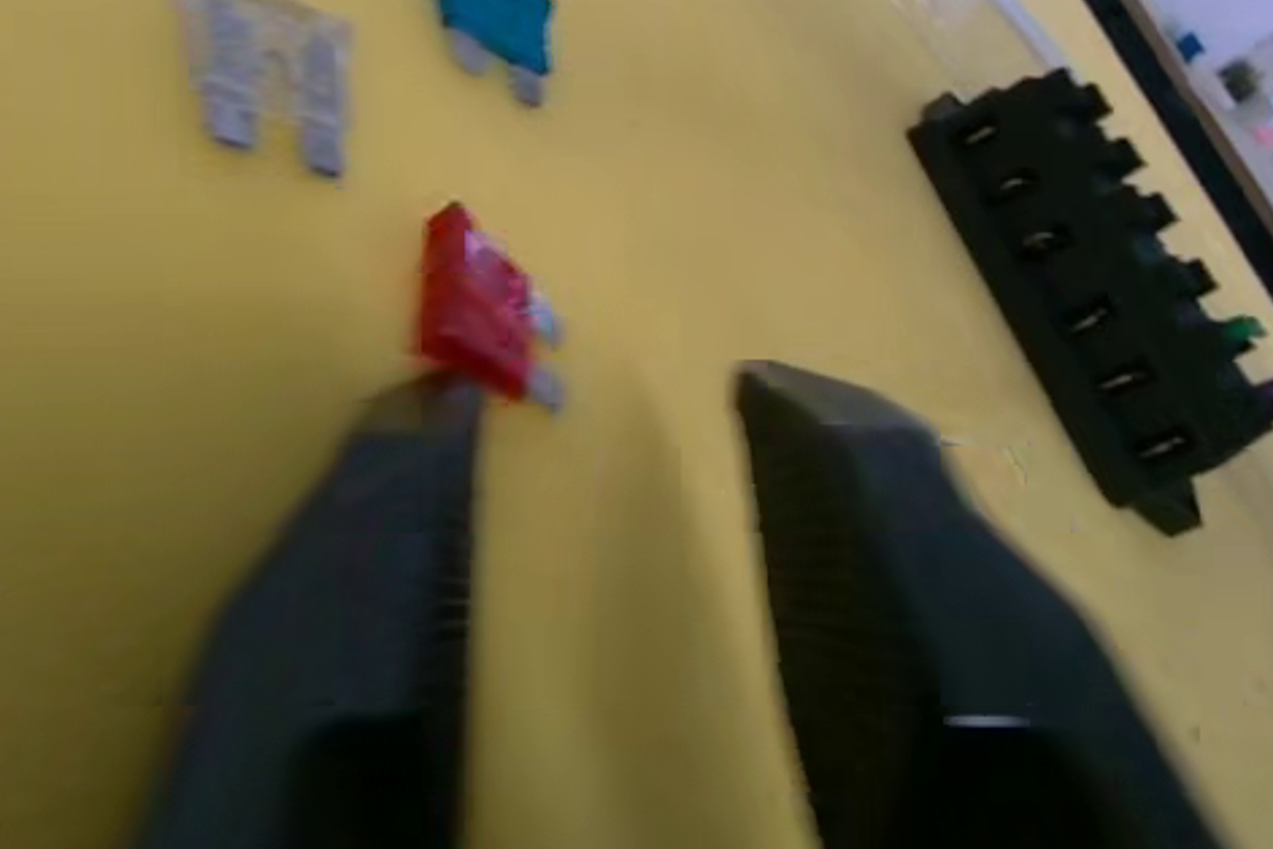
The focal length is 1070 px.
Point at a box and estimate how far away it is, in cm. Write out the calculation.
Position in the image: (1095, 293)
Opposite edges: (969, 101), (1221, 466)
Apparent size = sqrt((1221 - 969)^2 + (466 - 101)^2) = 444 px
Physical size ≈ 9.6 cm
Depth = focal length * physical size / apparent size = 1070 * 9.6 / 444 = 23.1 cm
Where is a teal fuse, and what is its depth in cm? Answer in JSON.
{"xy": [493, 9], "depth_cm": 14.3}
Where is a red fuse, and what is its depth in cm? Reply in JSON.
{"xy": [477, 304], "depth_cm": 10.6}
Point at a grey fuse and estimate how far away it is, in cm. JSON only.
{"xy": [263, 63], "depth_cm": 11.7}
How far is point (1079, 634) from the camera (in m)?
0.065
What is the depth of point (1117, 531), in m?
0.215
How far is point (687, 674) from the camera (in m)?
0.100
